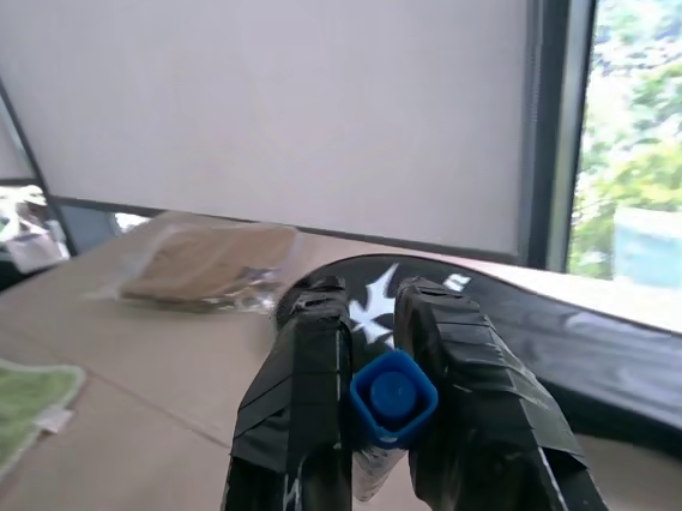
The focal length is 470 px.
Does the spot at (x=193, y=288) lie beyond 80 centimetres of the camera? Return a boolean. Answer: false
what's the real distance the spot at (x=193, y=288) to the spot at (x=518, y=151)
A rough figure will do. Don't use digits. Answer: forty-seven centimetres
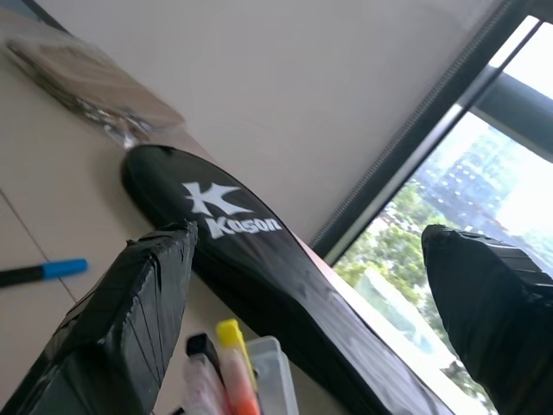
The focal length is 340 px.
Does the spot at (x=369, y=341) lie beyond 45 centimetres of the camera? Return a boolean. Answer: false
what's the real distance the spot at (x=147, y=94) to the spot at (x=438, y=304)
A rough figure will do. Don't use digits. Answer: fifty-eight centimetres
